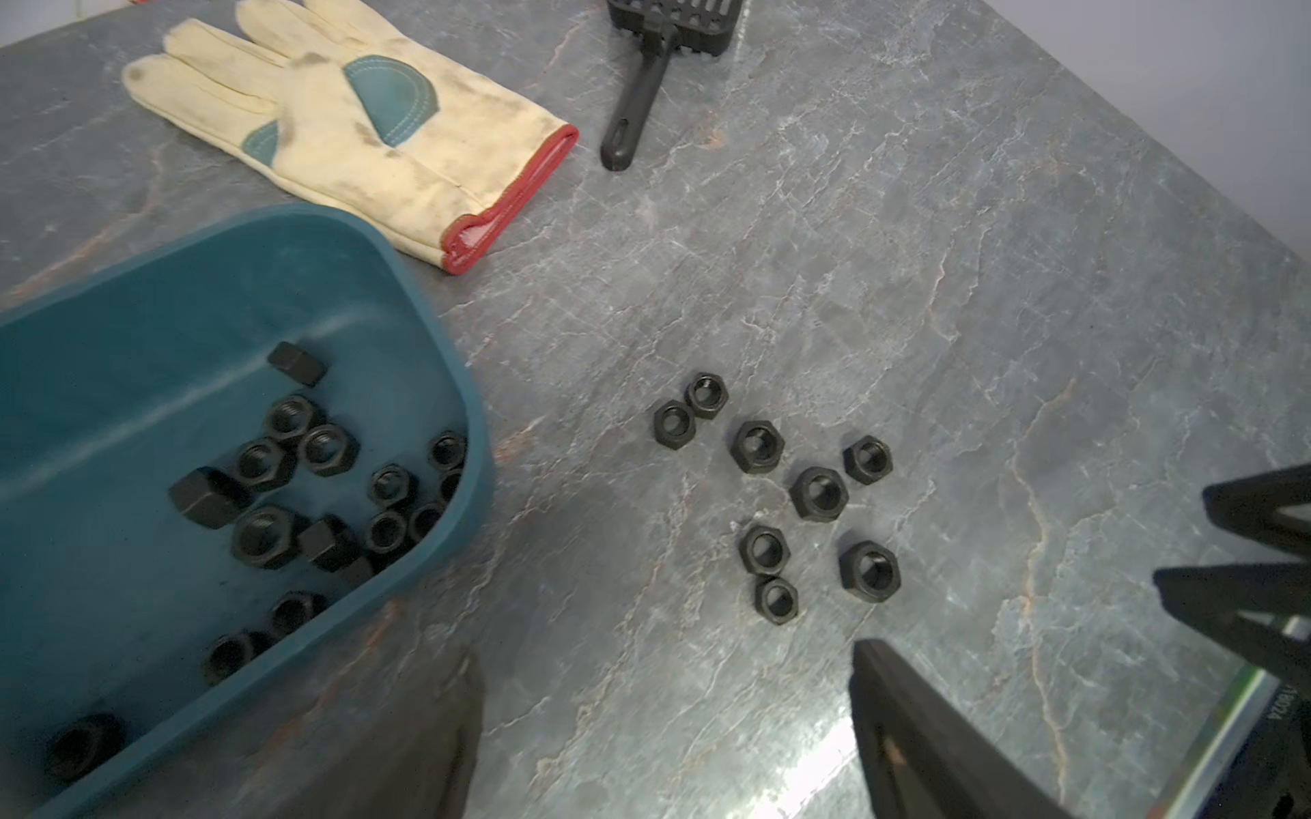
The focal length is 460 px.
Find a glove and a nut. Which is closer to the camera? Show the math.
Glove: pixel (371, 126), depth ≈ 27.7 cm
Nut: pixel (867, 564), depth ≈ 22.6 cm
Comparison: 22.6 < 27.7
Closer to the camera: nut
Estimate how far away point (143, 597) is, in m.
0.198
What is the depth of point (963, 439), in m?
0.258
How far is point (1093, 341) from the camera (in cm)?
28.9
